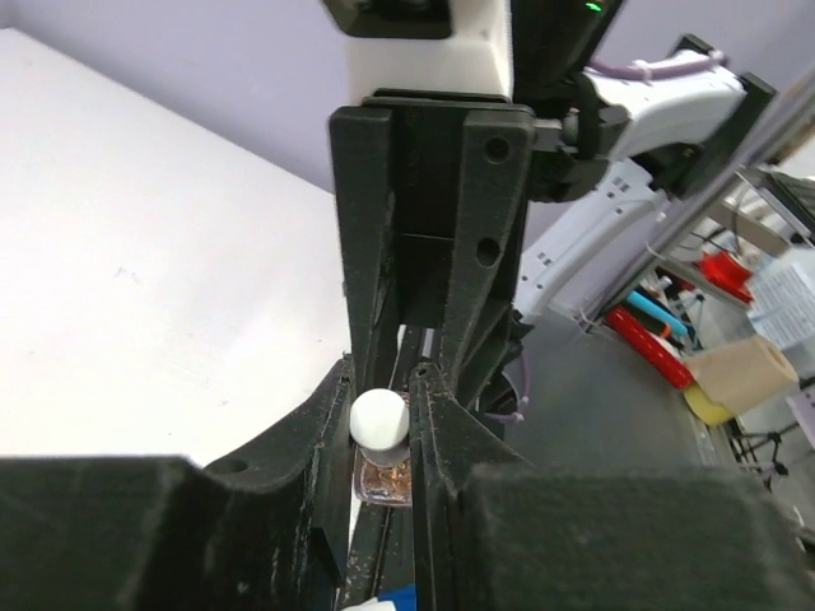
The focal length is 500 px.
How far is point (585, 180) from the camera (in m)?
0.293
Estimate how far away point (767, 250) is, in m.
0.816
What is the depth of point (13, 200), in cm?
53.6
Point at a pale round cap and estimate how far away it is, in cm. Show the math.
Position in the image: (380, 423)
Endpoints: (379, 388), (379, 451)
Apparent size = 451 − 388 = 63 px
Actual size ≈ 1.5 cm
Depth = focal length × actual size ÷ apparent size = 500 × 1.5 ÷ 63 = 11.9 cm
